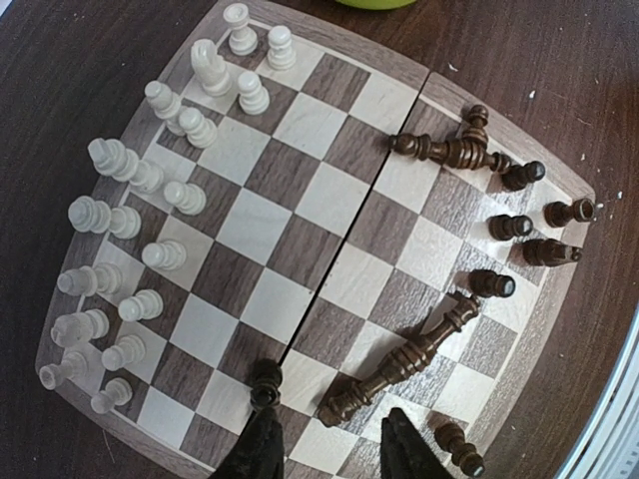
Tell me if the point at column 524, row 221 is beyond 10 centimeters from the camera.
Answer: yes
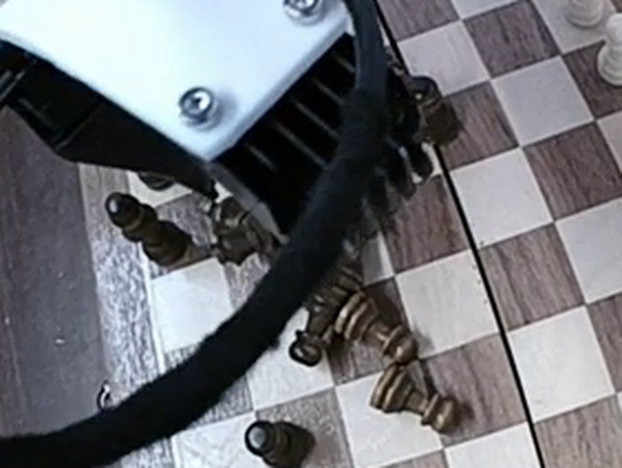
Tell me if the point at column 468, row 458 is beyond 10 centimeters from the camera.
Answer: yes
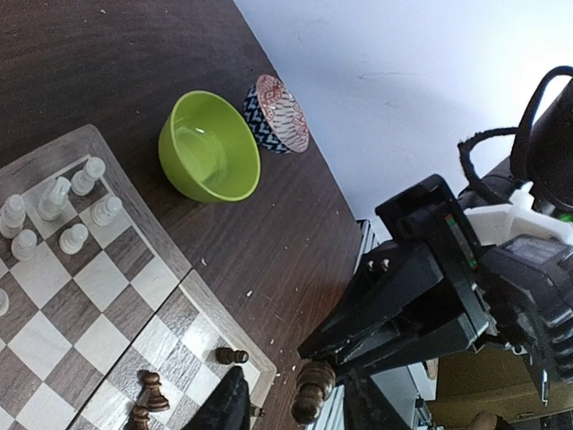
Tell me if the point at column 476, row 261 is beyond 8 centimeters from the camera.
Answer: yes
